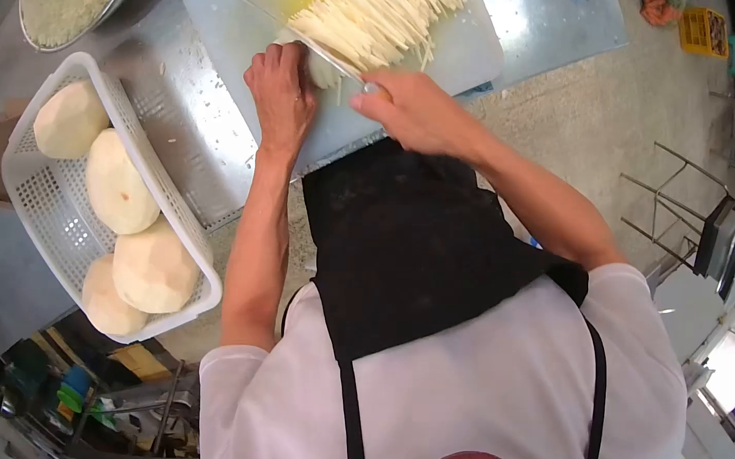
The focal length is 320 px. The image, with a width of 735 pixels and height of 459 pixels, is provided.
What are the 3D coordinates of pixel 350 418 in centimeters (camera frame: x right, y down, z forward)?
(-1.2, 12.2, 17.8)

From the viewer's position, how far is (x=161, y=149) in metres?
0.429

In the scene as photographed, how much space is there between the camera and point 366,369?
0.203 metres

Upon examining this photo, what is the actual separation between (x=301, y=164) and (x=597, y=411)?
0.459 meters

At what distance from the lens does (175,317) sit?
0.453 m

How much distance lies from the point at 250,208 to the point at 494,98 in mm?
1243

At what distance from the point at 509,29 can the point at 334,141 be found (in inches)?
13.40

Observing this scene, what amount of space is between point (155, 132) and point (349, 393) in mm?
473

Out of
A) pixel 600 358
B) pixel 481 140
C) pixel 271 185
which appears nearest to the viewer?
pixel 600 358

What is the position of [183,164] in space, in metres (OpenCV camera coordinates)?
(-0.300, -0.099, 0.448)

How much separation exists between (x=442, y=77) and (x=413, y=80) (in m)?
0.164

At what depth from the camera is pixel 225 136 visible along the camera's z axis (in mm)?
443

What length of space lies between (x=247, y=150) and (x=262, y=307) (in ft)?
0.780

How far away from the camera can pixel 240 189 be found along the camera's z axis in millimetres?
479

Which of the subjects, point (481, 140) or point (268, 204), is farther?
point (268, 204)

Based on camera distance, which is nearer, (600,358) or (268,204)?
(600,358)

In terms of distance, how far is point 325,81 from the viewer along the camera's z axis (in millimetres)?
392

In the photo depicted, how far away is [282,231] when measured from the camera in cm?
39.5

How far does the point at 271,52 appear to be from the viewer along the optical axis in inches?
12.63

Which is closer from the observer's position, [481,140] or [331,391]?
[331,391]

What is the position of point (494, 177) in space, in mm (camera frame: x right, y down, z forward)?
(127, -50, 297)

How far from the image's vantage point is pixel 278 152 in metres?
0.359

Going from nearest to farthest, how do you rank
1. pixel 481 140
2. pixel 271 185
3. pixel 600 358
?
pixel 600 358 → pixel 481 140 → pixel 271 185
